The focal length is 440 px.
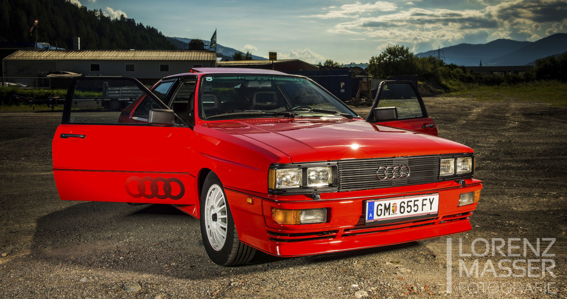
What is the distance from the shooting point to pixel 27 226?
4.35 metres

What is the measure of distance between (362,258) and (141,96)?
2541 mm

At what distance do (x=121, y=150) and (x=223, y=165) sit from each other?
1.32 meters

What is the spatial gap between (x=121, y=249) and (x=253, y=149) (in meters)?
1.64

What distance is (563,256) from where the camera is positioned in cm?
344

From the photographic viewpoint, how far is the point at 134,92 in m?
4.29

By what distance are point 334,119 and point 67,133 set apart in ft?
7.98

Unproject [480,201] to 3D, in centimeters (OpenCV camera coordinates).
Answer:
(233, 62, 525)

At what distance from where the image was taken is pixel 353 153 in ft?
9.14

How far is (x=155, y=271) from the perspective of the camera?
10.3ft

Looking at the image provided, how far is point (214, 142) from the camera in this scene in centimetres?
329

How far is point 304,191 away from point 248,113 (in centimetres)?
150

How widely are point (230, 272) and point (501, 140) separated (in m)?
10.2

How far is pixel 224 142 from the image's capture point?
124 inches

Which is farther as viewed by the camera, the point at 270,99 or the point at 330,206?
the point at 270,99

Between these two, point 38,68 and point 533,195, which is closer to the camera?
point 533,195

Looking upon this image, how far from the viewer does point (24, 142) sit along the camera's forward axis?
11133 mm

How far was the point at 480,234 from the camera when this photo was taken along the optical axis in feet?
13.1

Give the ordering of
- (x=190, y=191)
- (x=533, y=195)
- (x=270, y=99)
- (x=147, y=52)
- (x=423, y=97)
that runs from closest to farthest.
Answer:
(x=190, y=191) < (x=270, y=99) < (x=533, y=195) < (x=423, y=97) < (x=147, y=52)

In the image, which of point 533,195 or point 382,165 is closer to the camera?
point 382,165

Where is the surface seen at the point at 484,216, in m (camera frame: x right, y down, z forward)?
(2.08, 0.70, 4.60)

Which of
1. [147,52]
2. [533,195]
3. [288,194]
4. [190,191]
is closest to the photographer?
[288,194]

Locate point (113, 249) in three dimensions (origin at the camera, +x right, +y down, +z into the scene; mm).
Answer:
(-1401, 825, 3666)
